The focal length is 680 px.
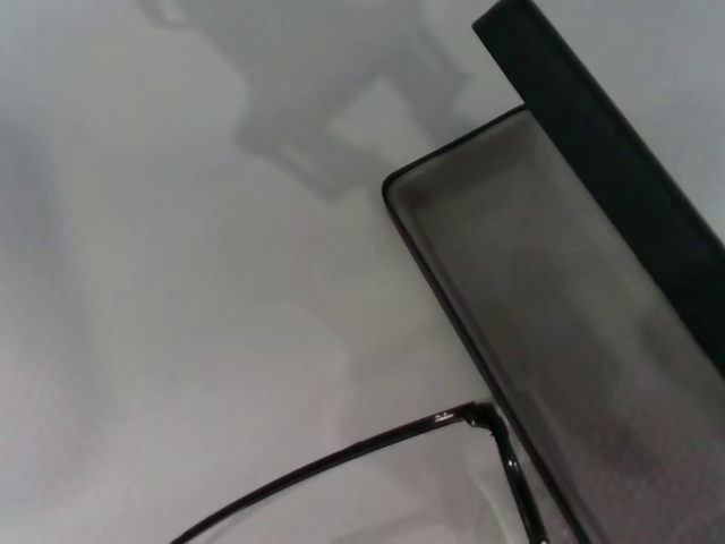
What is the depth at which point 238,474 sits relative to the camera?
238 millimetres

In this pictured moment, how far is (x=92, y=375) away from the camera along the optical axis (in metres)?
0.256

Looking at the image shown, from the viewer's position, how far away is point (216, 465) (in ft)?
0.786

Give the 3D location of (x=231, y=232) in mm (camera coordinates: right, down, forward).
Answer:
(-53, -16, 264)

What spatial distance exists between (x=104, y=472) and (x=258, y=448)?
0.185 ft

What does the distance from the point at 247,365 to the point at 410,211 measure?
83 mm

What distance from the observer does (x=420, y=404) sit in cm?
23.6

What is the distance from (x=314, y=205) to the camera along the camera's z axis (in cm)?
26.3

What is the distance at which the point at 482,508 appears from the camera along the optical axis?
22.6 cm

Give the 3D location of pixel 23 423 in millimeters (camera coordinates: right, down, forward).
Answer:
(-128, 55, 255)

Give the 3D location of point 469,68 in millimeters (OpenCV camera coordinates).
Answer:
(39, -81, 271)

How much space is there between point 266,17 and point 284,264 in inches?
4.43

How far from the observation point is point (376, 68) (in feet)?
0.911

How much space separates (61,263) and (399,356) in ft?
0.456

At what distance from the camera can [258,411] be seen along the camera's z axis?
242mm

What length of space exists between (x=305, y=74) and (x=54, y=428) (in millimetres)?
167

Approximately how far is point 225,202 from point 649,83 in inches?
6.74

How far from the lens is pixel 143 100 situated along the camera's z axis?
290 mm
